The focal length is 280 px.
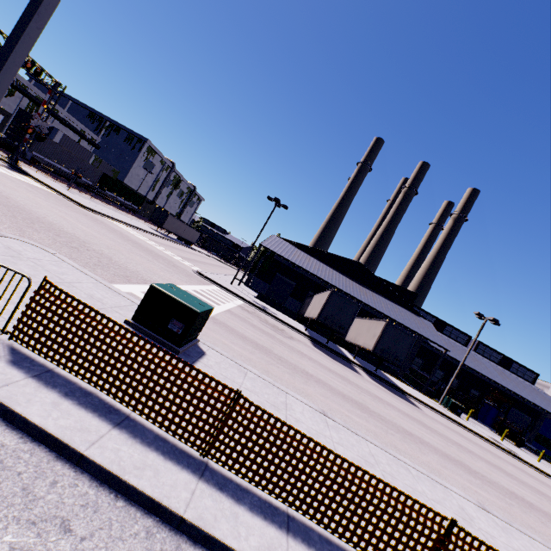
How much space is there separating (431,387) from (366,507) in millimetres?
33443

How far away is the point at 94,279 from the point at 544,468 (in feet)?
121

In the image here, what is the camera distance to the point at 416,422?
48.9 ft

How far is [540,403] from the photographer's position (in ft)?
120

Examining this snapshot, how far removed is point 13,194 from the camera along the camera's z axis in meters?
14.5

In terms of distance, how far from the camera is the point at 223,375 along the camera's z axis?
261 inches

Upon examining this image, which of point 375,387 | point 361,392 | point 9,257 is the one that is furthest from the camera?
point 375,387

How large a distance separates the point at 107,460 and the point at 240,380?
4095 millimetres

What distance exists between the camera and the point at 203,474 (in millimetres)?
3512

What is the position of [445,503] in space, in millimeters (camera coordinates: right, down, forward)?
(4062, 5440, 6582)

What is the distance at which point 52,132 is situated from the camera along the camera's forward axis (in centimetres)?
4412

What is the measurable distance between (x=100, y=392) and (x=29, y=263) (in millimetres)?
4878

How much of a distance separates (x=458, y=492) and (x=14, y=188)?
2447 centimetres

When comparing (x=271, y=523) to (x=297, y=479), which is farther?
(x=297, y=479)

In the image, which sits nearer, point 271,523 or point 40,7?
point 271,523

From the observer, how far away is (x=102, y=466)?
114 inches

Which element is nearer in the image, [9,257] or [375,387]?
[9,257]

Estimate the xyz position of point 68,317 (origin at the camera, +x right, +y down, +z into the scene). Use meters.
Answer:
(-2.92, 0.59, 3.88)

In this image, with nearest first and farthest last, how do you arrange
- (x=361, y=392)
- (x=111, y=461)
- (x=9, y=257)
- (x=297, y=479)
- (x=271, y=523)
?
(x=111, y=461) < (x=271, y=523) < (x=297, y=479) < (x=9, y=257) < (x=361, y=392)

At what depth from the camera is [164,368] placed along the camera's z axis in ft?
12.6

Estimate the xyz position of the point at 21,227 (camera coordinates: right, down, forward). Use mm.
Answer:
(-9148, -1718, 9906)

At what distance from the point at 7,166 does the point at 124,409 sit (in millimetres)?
30875

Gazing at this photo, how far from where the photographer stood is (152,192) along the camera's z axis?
72125 millimetres
